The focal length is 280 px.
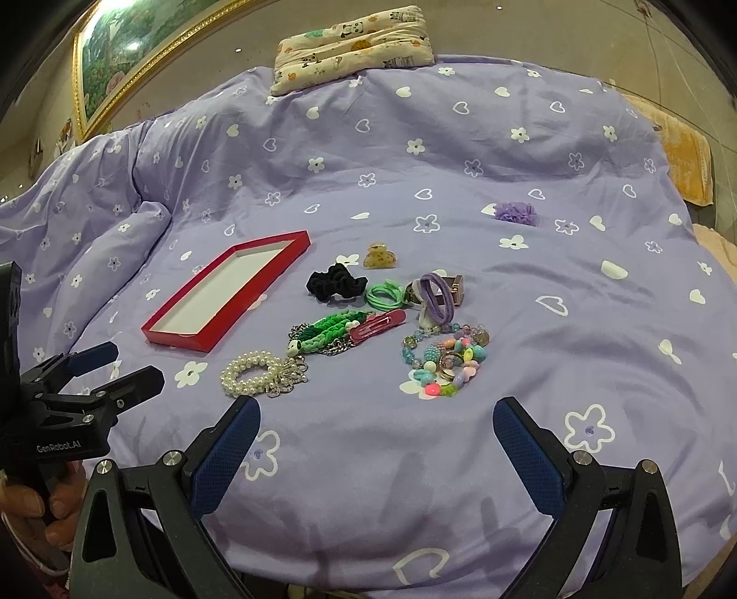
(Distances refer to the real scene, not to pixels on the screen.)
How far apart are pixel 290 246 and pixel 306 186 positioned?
0.278m

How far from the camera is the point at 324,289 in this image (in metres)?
0.339

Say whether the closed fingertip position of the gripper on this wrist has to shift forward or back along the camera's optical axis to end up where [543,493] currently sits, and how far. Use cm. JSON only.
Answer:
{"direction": "back", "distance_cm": 6.7}

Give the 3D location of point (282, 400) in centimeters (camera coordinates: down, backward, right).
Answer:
(6.9, -21.6, -7.5)

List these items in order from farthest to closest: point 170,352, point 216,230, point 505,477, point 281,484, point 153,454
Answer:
1. point 216,230
2. point 170,352
3. point 153,454
4. point 281,484
5. point 505,477

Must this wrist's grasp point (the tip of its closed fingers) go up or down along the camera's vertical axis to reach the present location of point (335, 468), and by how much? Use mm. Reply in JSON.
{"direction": "down", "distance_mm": 63}

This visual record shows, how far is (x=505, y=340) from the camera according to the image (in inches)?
8.76

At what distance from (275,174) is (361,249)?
0.408 meters

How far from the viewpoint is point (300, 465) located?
170 mm

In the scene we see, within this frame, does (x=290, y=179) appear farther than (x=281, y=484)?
Yes

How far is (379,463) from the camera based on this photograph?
0.163 metres

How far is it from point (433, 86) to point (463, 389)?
2.228 feet

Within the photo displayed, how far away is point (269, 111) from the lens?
1.855 feet

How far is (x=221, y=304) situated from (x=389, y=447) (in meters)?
0.365

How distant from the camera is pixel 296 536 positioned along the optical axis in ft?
0.454

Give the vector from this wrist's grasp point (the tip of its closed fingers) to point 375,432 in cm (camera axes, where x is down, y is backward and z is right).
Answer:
(4.1, -4.9, 0.0)

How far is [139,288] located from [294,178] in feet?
1.662

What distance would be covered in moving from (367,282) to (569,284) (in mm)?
248

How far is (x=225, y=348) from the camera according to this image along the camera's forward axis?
30.2 centimetres

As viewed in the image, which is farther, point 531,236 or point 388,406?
point 531,236

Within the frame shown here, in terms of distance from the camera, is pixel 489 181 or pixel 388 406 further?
pixel 489 181

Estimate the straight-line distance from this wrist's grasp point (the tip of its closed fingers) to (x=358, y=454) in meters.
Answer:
0.068

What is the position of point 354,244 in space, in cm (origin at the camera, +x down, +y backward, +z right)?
(-11.5, -44.3, -3.1)

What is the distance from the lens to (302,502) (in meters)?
0.152

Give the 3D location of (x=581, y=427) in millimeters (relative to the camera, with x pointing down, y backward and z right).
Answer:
(79, -151, 147)

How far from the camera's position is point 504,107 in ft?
1.533

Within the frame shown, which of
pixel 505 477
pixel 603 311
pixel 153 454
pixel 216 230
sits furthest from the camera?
pixel 216 230
